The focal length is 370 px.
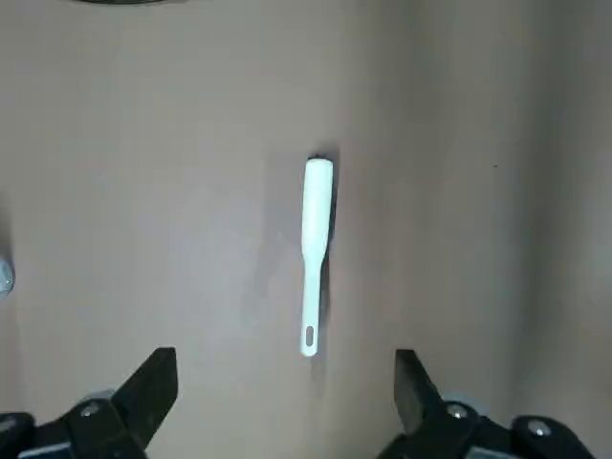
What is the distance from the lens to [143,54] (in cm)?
54.3

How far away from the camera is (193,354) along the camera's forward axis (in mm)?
613

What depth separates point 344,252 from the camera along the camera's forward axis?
1.919 ft

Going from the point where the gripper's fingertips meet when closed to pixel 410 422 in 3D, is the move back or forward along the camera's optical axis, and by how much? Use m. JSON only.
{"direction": "back", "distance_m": 0.041}

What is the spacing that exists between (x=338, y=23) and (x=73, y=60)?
1.294 ft

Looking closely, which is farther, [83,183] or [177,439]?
[177,439]

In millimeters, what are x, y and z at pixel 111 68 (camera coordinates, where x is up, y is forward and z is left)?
(247, 546, 291)

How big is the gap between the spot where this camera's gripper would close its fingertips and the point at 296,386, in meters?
0.507

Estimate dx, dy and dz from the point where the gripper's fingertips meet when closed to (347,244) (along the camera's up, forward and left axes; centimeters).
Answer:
(3.6, 42.7, -7.1)

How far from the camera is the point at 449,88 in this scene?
547 millimetres

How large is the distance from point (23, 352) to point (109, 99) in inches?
17.33

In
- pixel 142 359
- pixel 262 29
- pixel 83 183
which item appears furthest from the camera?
pixel 142 359

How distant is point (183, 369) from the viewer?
61.7 cm

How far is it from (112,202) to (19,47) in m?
0.256

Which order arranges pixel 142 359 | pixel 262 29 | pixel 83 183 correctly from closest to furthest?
pixel 262 29 → pixel 83 183 → pixel 142 359

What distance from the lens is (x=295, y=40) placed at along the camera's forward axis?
53.9cm

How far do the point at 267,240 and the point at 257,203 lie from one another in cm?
6.0

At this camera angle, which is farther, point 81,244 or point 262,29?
point 81,244

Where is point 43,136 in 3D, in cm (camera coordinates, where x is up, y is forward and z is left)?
(15.0, 56.1, 40.3)

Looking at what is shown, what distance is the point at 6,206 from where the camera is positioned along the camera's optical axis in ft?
1.891

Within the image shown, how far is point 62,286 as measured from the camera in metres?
0.596

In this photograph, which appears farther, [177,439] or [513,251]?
[177,439]

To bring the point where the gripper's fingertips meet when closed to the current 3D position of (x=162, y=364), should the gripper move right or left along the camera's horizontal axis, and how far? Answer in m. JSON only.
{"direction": "left", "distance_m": 0.042}

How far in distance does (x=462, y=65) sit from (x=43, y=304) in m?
0.756

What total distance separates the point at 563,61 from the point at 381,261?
1.308 feet

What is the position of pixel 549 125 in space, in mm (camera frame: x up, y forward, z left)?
(165, 555, -365)

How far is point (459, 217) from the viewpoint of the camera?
57.5 centimetres
